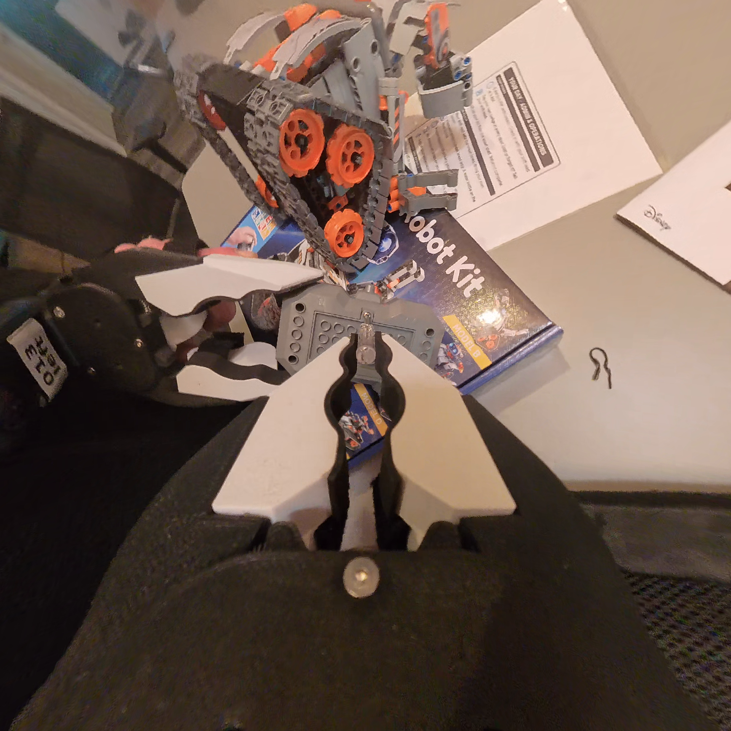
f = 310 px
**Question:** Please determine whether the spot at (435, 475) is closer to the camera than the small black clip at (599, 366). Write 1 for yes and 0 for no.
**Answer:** 1

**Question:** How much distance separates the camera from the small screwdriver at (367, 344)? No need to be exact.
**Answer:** 15 cm.

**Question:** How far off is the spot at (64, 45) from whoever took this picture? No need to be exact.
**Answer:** 326 cm.

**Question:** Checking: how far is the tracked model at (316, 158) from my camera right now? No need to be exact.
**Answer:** 20 cm.

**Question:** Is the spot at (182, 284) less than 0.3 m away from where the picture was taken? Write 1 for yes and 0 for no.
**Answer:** 1

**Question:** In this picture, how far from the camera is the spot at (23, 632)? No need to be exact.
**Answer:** 13 cm.

